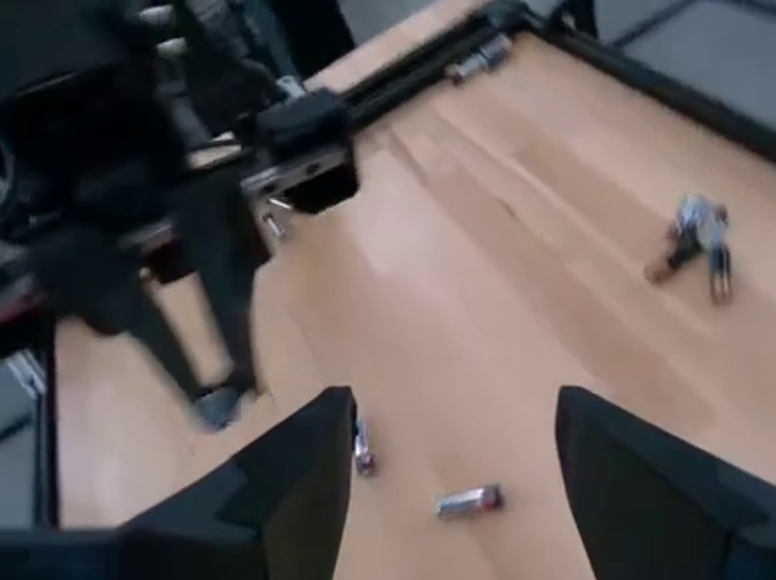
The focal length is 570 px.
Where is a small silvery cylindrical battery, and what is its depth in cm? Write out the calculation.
Position in the image: (483, 500)
Opposite edges: (436, 511), (503, 494)
Size in the image = sqrt((503 - 436)^2 + (511 - 494)^2) = 69 px
Physical size: about 5.0 cm
Distance = focal length * physical size / size in the image = 570 * 5.0 / 69 = 41.3 cm
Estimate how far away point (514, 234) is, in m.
0.547
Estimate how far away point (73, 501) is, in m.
0.544
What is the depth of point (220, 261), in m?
0.211
